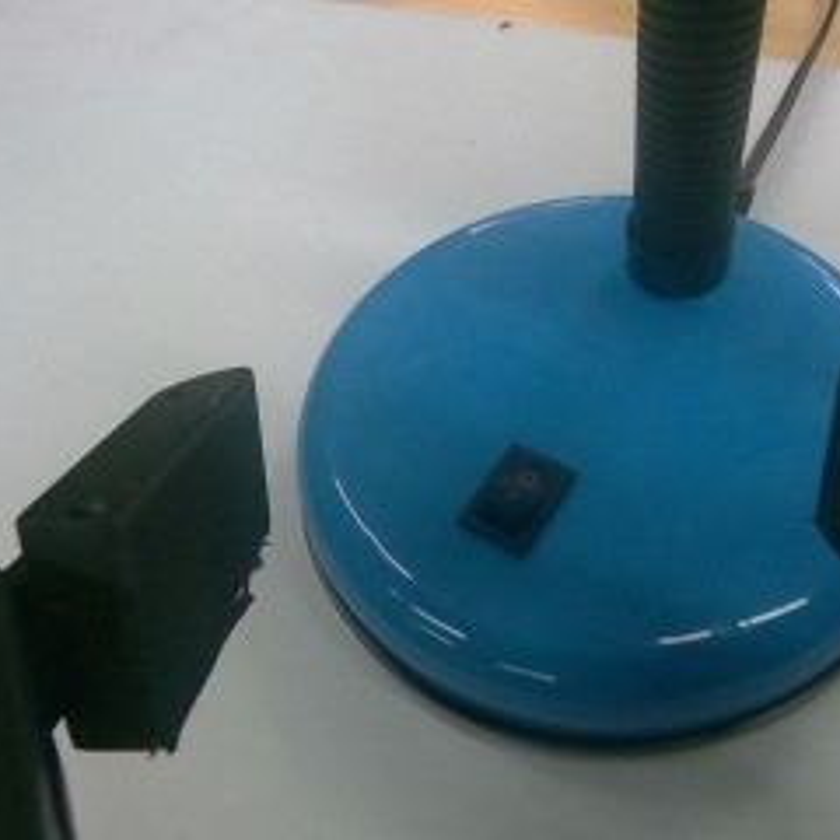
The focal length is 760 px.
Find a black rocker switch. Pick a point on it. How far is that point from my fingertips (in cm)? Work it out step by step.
Where the fingertips would meet: at (548, 463), depth ~ 11.2 cm
Black rocker switch: at (519, 495), depth ~ 15.0 cm
Ahead = object depth - fingertip depth = 15.0 - 11.2 = 3.8 cm
Right of the fingertips ~ -0.3 cm
Down from the fingertips ~ 0.8 cm
Straight-line distance = sqrt(ahead**2 + right**2 + down**2) = sqrt(3.8**2 + (-0.3)**2 + 0.8**2) = 3.9 cm
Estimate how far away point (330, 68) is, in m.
0.308
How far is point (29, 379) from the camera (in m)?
0.223
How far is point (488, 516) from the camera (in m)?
0.148
